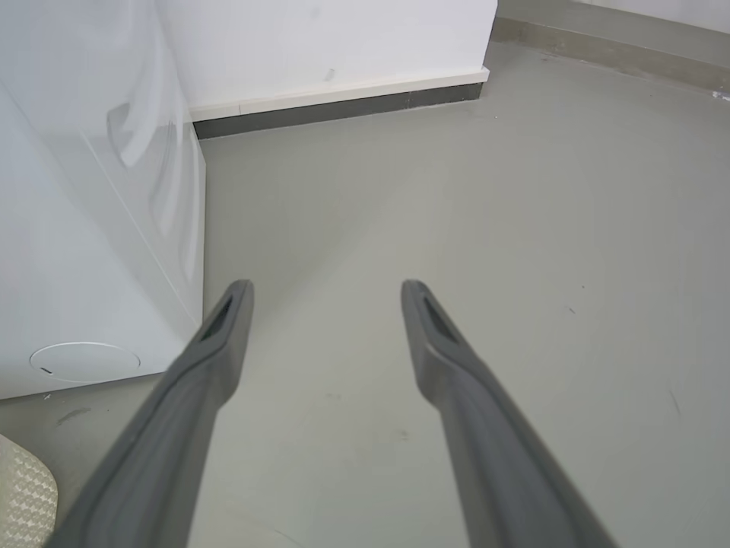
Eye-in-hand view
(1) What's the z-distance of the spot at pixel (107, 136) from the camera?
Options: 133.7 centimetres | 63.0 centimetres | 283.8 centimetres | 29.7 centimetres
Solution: 29.7 centimetres
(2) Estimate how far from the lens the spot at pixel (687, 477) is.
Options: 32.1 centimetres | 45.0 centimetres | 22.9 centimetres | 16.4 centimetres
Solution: 45.0 centimetres
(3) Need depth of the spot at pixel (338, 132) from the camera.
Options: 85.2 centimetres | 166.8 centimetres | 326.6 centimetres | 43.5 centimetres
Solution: 85.2 centimetres
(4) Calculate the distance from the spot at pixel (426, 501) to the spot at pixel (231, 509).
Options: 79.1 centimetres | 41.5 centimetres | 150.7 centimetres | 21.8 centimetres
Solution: 21.8 centimetres
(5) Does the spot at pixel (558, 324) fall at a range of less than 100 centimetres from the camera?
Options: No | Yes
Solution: Yes
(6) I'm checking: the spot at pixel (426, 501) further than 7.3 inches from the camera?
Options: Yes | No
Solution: Yes
